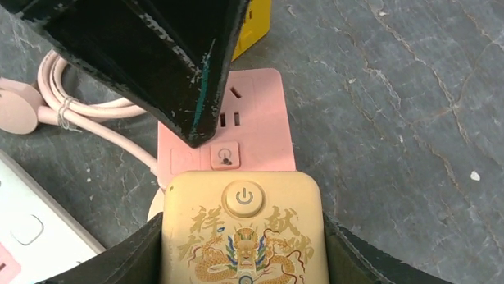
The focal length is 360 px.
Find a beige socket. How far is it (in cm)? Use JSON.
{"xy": [244, 283], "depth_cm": 11.2}
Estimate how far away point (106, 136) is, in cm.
23.4
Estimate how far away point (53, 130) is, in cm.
25.9
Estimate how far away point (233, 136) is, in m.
0.16
